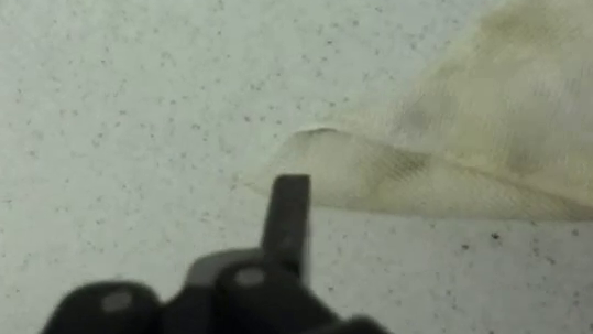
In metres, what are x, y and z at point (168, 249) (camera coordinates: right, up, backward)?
(-0.053, -0.034, -0.344)

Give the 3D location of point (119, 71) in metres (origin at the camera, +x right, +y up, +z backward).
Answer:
(-0.071, 0.039, -0.325)

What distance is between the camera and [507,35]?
0.265m

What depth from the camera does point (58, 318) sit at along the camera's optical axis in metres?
0.114

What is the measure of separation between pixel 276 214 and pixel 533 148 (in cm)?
15.6

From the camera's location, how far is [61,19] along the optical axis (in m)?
0.327

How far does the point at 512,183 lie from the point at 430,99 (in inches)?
1.60

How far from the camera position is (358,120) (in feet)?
0.968

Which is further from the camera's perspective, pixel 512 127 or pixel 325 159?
pixel 325 159

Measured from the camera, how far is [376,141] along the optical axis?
0.294m

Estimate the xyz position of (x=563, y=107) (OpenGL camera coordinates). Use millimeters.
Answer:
(90, 20, -265)

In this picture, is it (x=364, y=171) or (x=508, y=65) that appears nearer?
(x=508, y=65)

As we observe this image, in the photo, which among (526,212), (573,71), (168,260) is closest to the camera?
(573,71)

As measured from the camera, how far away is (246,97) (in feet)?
1.013

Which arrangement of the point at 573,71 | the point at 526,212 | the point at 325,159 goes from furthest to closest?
the point at 325,159 > the point at 526,212 > the point at 573,71

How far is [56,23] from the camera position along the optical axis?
32.9 centimetres

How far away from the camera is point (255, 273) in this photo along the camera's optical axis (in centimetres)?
12.1

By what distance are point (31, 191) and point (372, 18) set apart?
0.570ft

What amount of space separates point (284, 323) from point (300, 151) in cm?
20.1

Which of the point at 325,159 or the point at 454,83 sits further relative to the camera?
the point at 325,159

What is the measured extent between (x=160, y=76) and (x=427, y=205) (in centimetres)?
11.6

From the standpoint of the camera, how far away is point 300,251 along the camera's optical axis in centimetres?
13.0

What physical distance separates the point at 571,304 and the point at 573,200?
0.133 ft
